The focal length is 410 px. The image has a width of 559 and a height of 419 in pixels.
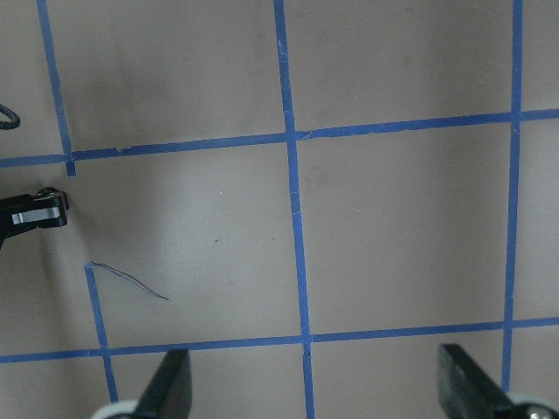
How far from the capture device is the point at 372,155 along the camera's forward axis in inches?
17.29

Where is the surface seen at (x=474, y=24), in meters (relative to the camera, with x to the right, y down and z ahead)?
(0.195, -0.188, 0.409)

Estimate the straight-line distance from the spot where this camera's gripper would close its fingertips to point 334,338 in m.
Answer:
0.344

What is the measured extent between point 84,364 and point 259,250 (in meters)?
0.266

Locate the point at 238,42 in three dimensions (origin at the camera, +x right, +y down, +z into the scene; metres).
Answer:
(-0.044, -0.172, 0.418)

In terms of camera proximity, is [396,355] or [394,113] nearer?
[394,113]

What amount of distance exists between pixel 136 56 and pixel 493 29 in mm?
367

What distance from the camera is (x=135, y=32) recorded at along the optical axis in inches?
16.48

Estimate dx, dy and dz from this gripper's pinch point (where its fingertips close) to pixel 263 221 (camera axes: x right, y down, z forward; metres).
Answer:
(-0.032, -0.044, 0.298)

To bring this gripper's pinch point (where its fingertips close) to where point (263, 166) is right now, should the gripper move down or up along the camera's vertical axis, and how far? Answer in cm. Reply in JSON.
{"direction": "up", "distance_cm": 10.5}

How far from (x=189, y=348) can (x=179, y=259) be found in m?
0.114

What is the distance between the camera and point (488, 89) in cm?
42.2

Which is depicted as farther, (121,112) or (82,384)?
(82,384)

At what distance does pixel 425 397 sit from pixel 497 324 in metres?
0.125

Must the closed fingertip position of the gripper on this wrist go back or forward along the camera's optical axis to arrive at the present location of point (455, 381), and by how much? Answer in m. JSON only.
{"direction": "back", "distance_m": 0.031}

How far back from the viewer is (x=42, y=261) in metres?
0.475

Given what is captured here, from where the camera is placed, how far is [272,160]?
44.3 cm

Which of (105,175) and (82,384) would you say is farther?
(82,384)

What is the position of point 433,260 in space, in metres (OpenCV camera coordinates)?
(0.173, 0.058, 0.463)

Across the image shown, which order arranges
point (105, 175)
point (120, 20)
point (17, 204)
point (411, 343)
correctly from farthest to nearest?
1. point (411, 343)
2. point (105, 175)
3. point (120, 20)
4. point (17, 204)

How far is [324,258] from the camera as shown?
0.465 metres

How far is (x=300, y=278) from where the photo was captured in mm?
471

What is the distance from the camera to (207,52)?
42.1cm

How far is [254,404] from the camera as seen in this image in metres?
0.508

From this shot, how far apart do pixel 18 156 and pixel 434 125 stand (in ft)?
1.494

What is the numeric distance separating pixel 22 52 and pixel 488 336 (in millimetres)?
611

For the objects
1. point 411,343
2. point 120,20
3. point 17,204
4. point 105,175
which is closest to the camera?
point 17,204
